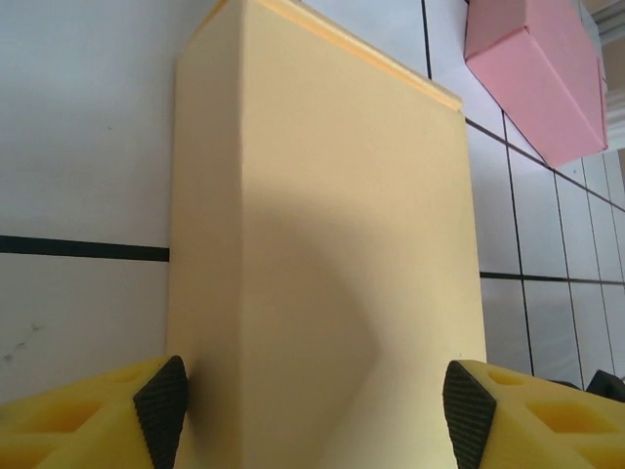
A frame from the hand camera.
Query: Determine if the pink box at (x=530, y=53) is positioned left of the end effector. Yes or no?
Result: no
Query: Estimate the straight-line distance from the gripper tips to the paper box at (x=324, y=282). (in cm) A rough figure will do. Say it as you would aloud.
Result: two centimetres
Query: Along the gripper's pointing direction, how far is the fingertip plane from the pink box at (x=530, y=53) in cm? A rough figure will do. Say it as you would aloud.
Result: twenty centimetres
